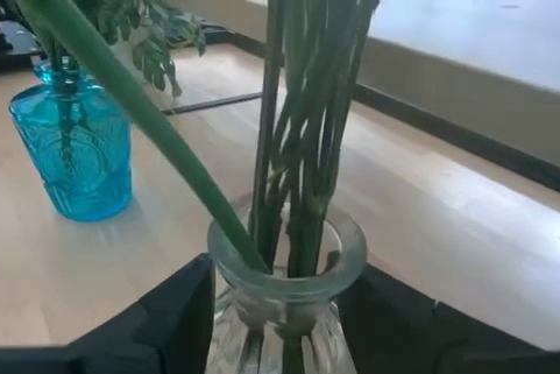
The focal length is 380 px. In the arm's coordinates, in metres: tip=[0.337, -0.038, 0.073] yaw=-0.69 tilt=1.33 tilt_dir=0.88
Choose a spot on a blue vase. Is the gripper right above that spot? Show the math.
Blue vase: at (72, 122)
Spot straight below the gripper: (280, 271)
Offset right in the image ≈ -0.111 m
Offset up in the image ≈ 0.131 m
Image right, in the arm's axes = (cos(yaw), sin(yaw)) = (cos(-0.69), sin(-0.69)) = (0.771, -0.637)
Image up, in the arm's axes = (-sin(yaw), cos(yaw)) = (0.637, 0.771)
Move = offset right × image right + offset up × image up = -0.111 × (0.771, -0.637) + 0.131 × (0.637, 0.771) = (-0.002, 0.172) m
Target = tip + move = (0.337, -0.038) + (-0.002, 0.172) = (0.335, 0.134) m
Distance to move = √((-0.002)² + 0.172²) = 0.172 m
Lined up (within 0.02 m)? 0.172 ≥ 0.02, so no
